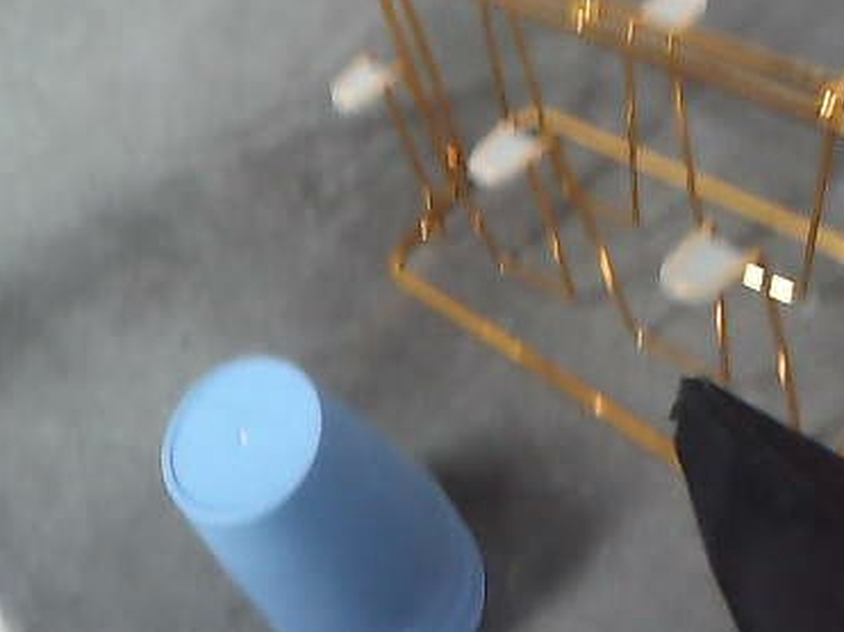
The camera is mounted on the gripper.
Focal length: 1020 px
State the lateral offset of the blue cup with respect to the gripper tips.
Answer: For the blue cup: 0.7 centimetres to the right.
Guess how far the blue cup is from the lens.
Answer: Roughly 33.0 centimetres.
